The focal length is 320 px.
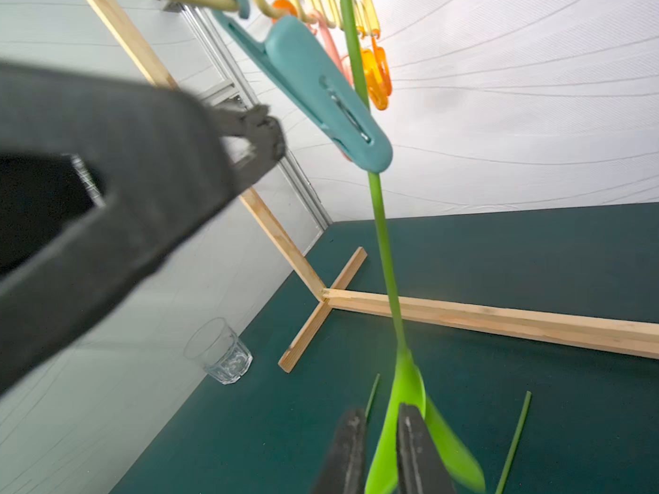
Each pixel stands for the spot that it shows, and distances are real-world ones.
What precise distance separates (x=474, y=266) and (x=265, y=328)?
1.437ft

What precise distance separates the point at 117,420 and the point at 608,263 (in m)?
0.85

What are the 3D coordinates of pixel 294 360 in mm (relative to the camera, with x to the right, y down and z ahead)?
(-56, 184, 561)

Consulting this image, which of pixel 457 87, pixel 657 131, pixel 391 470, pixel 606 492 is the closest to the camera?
pixel 391 470

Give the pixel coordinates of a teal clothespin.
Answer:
(317, 79)

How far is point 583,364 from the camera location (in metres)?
0.31

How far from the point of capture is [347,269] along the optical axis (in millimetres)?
661

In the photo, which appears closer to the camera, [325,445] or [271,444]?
[325,445]

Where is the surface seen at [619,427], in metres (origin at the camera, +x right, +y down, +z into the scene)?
(0.268, 0.156, 0.259)

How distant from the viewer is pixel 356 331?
542 millimetres

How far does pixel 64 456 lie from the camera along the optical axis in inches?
23.42

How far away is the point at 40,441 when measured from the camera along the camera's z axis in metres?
0.58

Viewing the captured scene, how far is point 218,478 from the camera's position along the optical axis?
471 mm

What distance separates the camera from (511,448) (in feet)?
0.96

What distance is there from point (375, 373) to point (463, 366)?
128mm

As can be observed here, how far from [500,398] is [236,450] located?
38.1 cm

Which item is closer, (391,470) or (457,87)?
(391,470)

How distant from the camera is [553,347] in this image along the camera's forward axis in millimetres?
342
